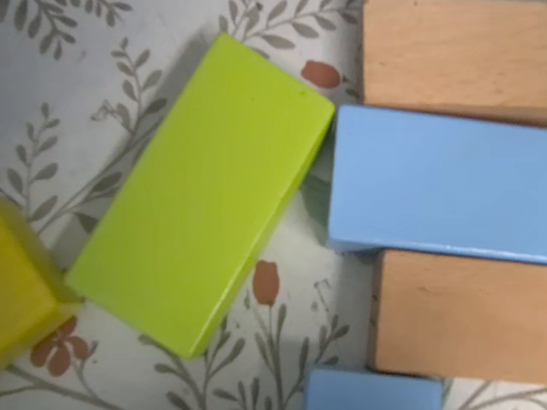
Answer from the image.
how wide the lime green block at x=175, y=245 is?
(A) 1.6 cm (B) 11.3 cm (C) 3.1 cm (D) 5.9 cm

C

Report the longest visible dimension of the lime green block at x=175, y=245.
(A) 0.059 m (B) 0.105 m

A

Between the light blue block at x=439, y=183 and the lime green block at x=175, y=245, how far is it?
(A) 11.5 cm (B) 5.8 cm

B

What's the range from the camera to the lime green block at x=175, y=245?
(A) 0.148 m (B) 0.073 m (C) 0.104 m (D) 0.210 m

C

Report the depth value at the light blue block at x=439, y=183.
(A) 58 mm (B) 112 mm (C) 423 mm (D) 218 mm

B

